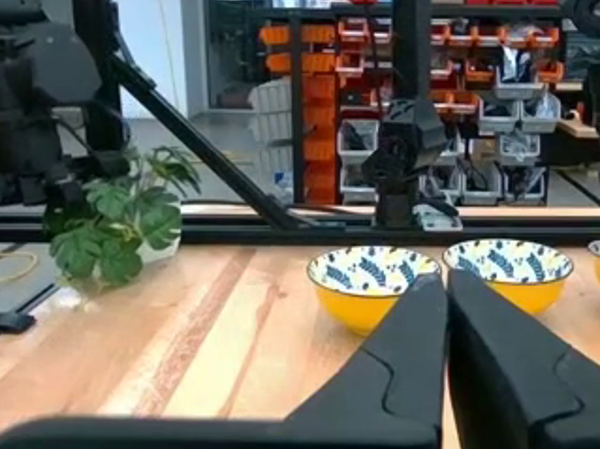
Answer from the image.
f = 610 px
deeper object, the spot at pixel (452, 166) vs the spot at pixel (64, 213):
the spot at pixel (452, 166)
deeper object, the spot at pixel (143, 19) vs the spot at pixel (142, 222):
the spot at pixel (143, 19)
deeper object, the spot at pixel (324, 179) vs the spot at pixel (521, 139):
the spot at pixel (324, 179)
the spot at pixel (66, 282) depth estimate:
0.68 metres
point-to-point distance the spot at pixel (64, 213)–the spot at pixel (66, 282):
0.08 metres
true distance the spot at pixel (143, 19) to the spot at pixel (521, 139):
4.16 metres
